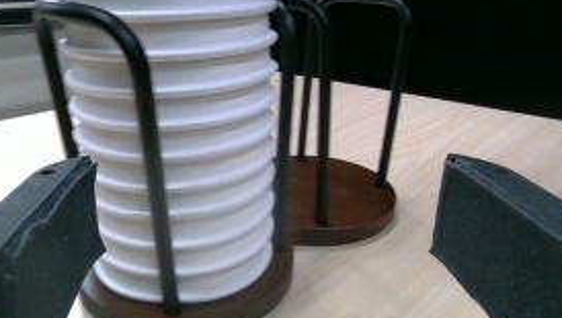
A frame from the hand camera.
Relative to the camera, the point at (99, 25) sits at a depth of 13 cm.
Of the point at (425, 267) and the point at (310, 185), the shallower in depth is the point at (425, 267).
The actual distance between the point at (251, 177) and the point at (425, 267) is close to 11 cm.
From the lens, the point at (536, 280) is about 8 cm away.
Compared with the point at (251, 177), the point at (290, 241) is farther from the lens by 6 cm.
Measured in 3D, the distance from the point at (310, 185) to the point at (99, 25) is 19 cm.
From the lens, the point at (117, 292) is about 18 cm away.
